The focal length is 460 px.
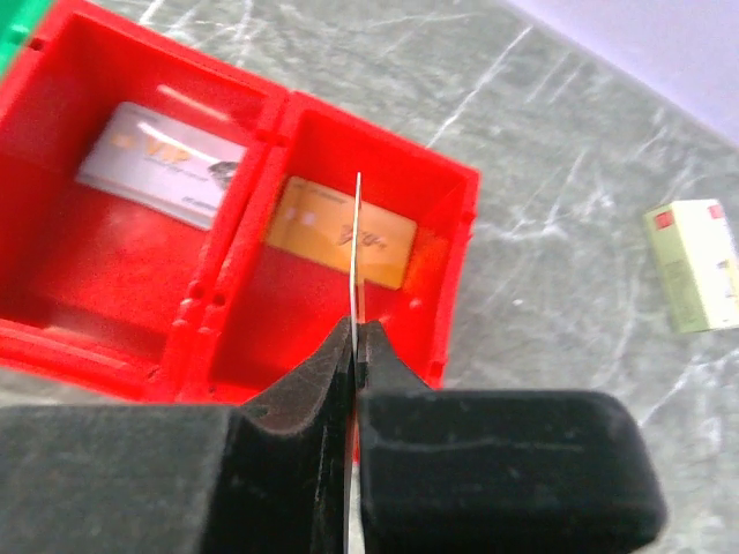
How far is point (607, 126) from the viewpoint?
429 mm

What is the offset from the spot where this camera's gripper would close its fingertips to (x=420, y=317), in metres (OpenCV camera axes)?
(0.028, 0.009, 0.112)

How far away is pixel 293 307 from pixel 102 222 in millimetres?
126

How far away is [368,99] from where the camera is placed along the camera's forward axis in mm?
357

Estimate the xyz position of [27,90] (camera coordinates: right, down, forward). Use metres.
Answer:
(-0.164, -0.086, 0.210)

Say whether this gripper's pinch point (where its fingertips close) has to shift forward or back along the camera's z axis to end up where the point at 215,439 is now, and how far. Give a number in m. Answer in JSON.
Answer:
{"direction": "back", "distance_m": 0.118}

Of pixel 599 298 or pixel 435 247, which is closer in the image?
pixel 435 247

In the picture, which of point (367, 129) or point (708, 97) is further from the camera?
point (708, 97)

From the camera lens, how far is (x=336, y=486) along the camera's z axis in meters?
0.067

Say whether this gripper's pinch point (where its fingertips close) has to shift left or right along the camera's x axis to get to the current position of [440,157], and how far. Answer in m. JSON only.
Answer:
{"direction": "right", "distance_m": 0.039}

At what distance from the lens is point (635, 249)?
0.400 m

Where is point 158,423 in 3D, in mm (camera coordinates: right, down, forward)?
(-16, 11, 32)

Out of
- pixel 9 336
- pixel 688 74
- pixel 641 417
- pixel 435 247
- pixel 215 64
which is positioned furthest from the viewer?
pixel 688 74

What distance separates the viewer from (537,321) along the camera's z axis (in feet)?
1.150

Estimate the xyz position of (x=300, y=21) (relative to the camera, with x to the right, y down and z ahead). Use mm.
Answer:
(-61, -200, 357)

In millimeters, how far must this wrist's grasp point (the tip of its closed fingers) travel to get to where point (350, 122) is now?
143

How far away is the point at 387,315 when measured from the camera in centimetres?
31.3

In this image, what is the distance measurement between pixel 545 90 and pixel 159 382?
396mm

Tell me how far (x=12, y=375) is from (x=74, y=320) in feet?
0.131

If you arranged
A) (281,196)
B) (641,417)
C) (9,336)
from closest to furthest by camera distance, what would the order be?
(9,336) → (281,196) → (641,417)

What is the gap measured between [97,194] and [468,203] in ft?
0.735

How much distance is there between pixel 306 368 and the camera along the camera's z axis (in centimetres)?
10.0

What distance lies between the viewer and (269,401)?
81 mm

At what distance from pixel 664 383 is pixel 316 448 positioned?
40.8 centimetres

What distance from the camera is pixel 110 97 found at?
0.271m

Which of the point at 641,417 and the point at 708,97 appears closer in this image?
the point at 641,417

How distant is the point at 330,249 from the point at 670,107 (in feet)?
1.311
